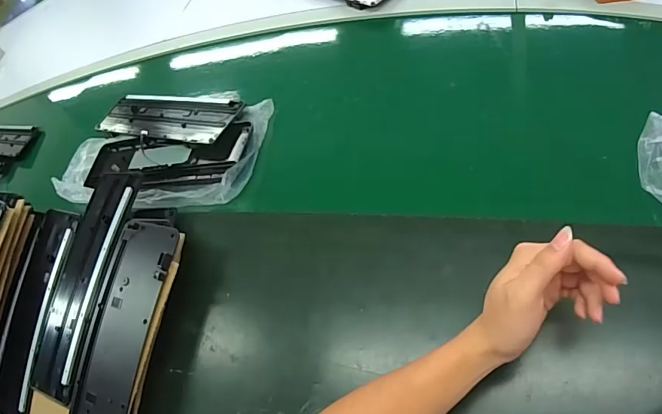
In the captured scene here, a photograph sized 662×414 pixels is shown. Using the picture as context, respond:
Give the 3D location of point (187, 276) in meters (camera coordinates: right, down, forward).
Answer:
(-0.202, 0.093, 0.621)

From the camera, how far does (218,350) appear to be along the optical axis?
54.7 centimetres

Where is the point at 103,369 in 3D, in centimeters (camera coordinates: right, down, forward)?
(-29.6, 19.7, 51.4)

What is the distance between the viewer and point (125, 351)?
20.37 inches

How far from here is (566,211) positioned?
488mm

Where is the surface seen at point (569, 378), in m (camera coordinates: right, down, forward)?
(0.235, 0.170, 0.394)

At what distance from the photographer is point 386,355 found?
0.471 m

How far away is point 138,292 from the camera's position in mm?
551

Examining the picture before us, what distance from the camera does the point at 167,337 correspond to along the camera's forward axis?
0.591 meters

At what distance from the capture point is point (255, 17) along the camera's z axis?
34.21 inches

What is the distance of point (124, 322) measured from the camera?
21.24 inches

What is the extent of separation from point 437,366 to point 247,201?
0.384 meters

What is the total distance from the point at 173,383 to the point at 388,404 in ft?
1.072

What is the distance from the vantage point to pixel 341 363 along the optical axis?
19.05 inches

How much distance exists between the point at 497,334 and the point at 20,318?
0.720 m
